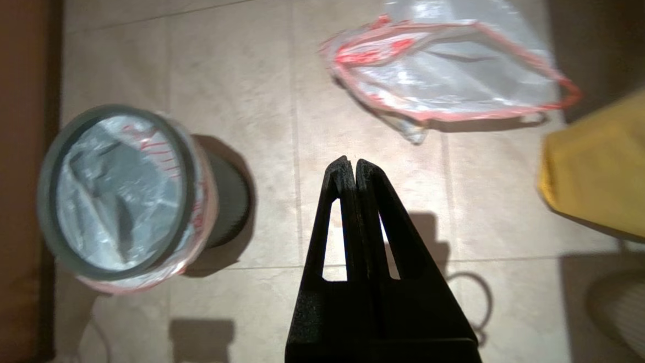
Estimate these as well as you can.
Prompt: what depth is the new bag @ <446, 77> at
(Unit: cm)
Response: 61.1 cm.

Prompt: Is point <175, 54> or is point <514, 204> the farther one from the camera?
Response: Point <175, 54>.

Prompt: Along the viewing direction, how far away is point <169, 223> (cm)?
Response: 58.6 cm.

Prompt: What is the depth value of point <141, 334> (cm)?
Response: 76.7 cm.

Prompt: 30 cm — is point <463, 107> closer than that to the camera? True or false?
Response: False.

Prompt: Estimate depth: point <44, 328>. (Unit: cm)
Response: 80.3 cm.

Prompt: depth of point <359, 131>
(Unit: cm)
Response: 72.1 cm.

